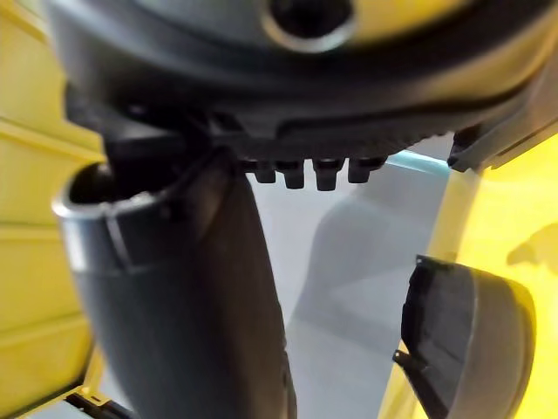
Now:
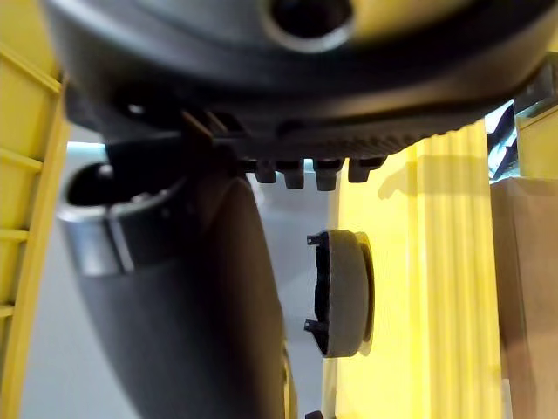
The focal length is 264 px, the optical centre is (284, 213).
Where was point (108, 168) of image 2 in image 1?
on the gripper
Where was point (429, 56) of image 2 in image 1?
on the gripper
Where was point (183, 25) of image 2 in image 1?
on the gripper
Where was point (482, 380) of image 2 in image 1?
out of view
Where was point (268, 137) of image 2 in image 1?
on the gripper
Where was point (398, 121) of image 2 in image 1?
on the gripper
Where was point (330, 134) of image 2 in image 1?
on the gripper
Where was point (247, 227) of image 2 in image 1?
on the gripper
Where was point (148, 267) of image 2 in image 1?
on the gripper
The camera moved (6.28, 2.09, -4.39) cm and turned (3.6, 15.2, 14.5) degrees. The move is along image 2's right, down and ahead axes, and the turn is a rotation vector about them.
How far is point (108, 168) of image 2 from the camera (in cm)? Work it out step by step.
Same point in image 1: it moves with the camera, so can't triangulate
Depth ≈ 5.8 cm
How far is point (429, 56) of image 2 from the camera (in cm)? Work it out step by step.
Same point in image 1: it moves with the camera, so can't triangulate
Depth ≈ 4.9 cm
